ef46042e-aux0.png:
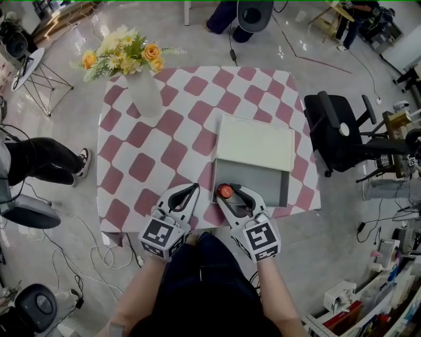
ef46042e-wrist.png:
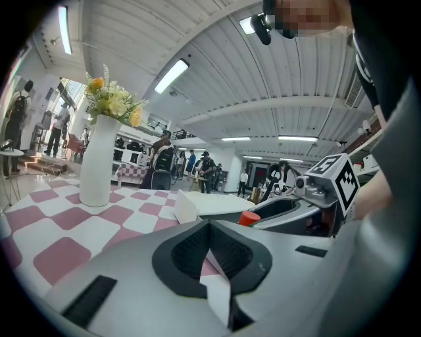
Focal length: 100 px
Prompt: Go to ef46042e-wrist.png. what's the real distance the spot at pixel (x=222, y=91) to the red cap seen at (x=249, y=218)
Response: about 2.73 meters

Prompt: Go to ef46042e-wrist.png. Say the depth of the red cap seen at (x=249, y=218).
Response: about 0.13 meters

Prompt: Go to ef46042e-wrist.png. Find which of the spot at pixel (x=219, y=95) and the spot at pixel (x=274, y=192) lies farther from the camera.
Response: the spot at pixel (x=274, y=192)

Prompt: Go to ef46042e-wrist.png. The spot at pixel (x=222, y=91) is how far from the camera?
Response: about 2.06 meters

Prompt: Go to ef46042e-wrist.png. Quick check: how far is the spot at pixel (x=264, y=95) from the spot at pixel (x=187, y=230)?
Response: about 2.73 meters

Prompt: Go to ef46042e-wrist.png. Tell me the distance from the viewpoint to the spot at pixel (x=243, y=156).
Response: about 5.17 meters

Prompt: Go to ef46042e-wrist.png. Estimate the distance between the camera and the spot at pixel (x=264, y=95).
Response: about 1.81 meters

